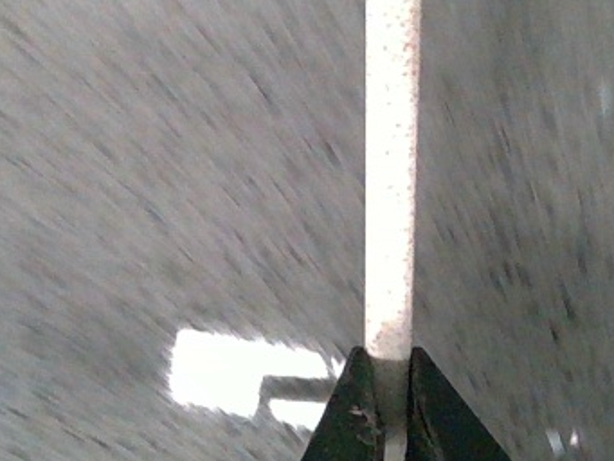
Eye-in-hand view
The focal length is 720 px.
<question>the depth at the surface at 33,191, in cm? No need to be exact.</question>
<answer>I'd say 17 centimeters.</answer>
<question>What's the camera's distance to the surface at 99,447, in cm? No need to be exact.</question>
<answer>17 centimeters from the camera.</answer>
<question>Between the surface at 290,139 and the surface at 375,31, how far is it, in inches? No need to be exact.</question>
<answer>About 3 inches, straight-line.</answer>
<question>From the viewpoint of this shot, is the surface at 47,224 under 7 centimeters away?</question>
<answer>No</answer>
